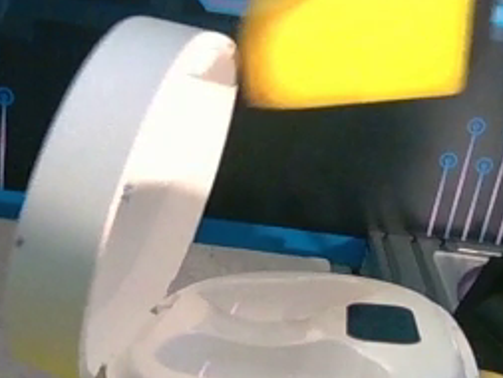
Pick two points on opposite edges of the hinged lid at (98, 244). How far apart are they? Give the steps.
Actual size: about 3.6 cm
Edges: (50, 373), (180, 25)
Apparent size = sqrt((180 - 50)^2 + (373 - 25)^2) = 371 px
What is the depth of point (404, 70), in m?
0.111
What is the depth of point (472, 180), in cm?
76.3
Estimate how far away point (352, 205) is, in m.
0.769
